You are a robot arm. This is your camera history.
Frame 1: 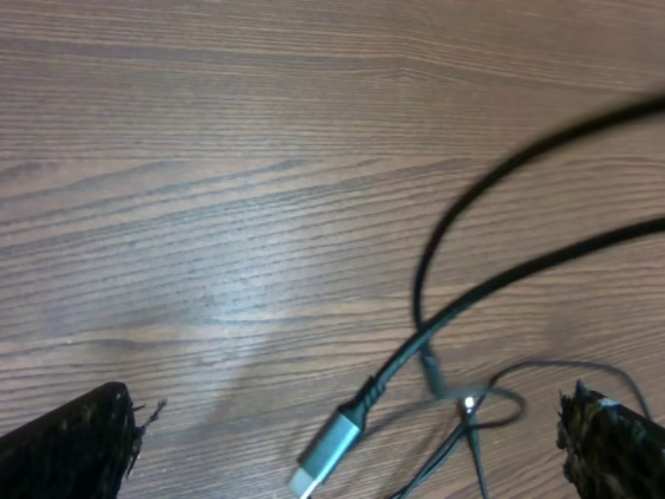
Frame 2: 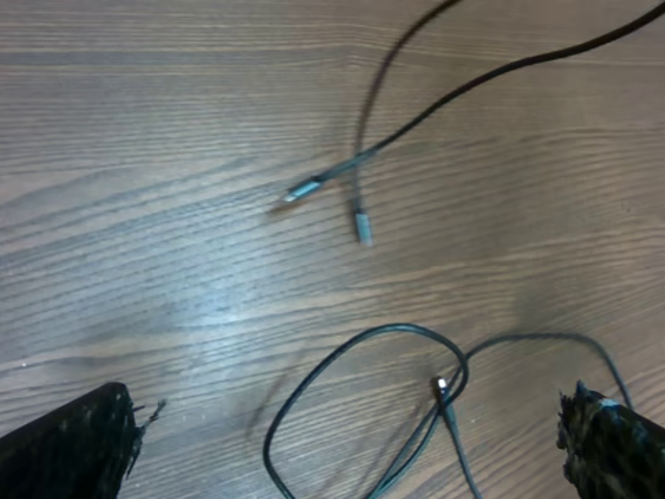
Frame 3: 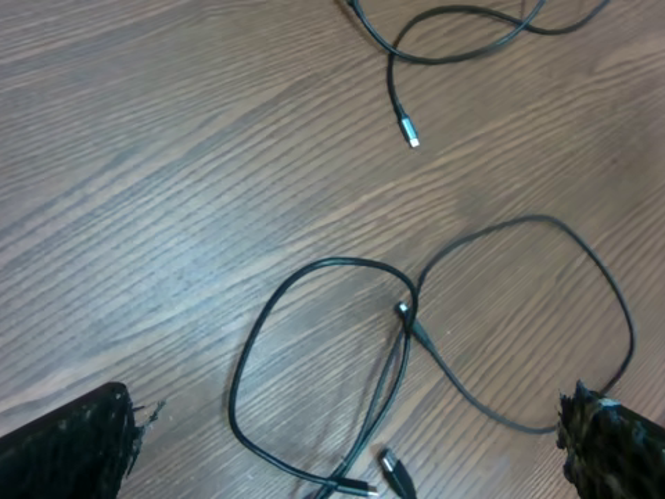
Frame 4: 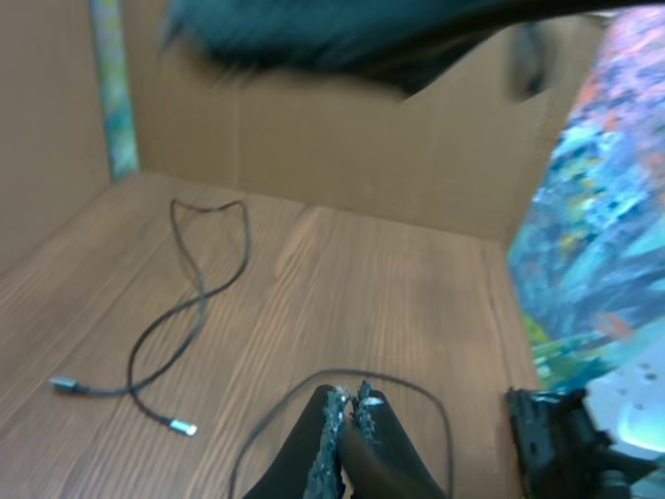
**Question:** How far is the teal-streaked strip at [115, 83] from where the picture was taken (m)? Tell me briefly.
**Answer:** Its depth is about 0.860 meters.

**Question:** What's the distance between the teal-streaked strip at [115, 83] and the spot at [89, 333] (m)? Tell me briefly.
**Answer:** 0.495 meters

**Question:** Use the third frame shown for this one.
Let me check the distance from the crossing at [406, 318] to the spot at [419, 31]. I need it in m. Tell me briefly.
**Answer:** Roughly 0.297 meters in a straight line.

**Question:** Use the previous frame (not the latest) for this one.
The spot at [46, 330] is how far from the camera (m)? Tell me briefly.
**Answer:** 0.306 meters.

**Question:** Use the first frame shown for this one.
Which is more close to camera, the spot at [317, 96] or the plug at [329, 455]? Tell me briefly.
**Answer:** It looks like the plug at [329, 455] is nearer.

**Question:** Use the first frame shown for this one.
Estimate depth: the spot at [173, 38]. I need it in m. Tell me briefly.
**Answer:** It's roughly 0.362 meters from the lens.

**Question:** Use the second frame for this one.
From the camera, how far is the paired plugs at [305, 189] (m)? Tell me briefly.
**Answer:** That's 0.381 meters.

